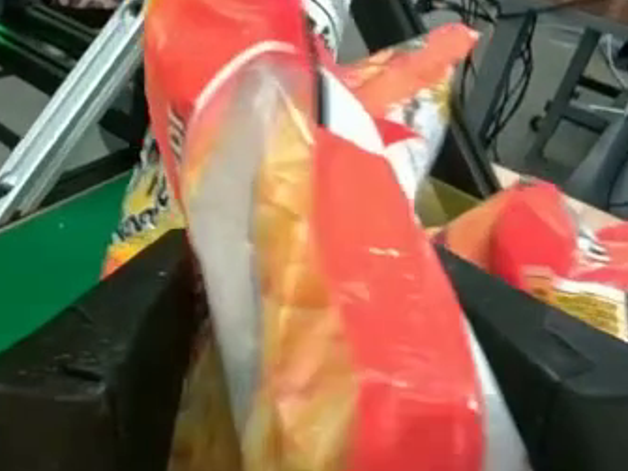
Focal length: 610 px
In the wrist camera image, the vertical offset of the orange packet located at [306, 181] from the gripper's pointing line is 0.03 m up.
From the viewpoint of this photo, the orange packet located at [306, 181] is 0.07 m away.
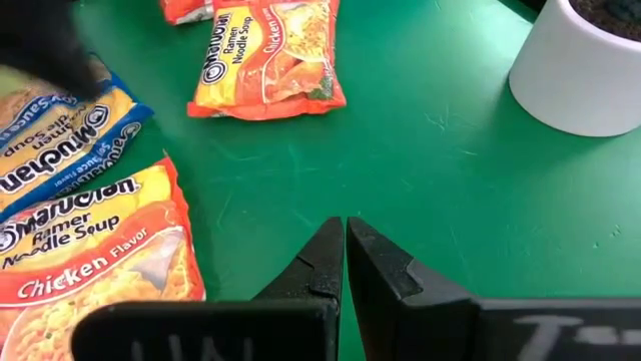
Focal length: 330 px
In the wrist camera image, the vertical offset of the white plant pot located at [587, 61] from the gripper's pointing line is 0.05 m up.
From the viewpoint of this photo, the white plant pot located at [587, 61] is 0.20 m away.
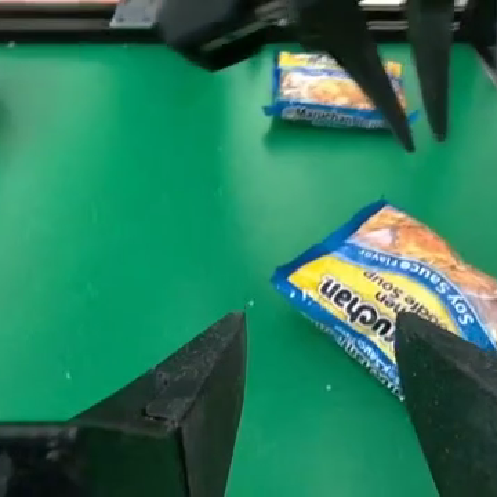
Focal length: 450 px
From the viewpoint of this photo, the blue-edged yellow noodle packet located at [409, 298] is 0.27 m away.
